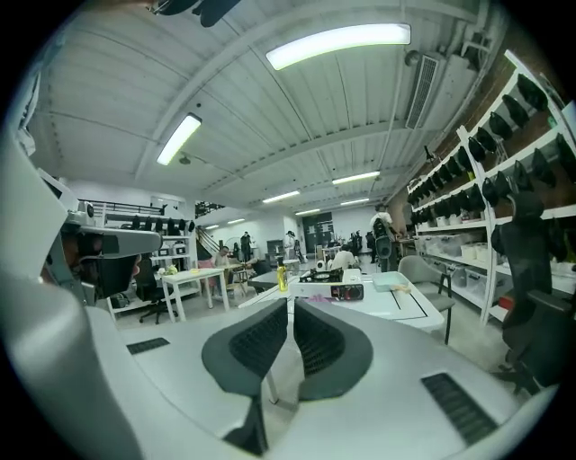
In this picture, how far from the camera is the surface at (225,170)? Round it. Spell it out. ten feet
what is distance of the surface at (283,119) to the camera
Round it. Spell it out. six feet
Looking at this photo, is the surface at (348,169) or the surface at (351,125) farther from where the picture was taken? the surface at (348,169)
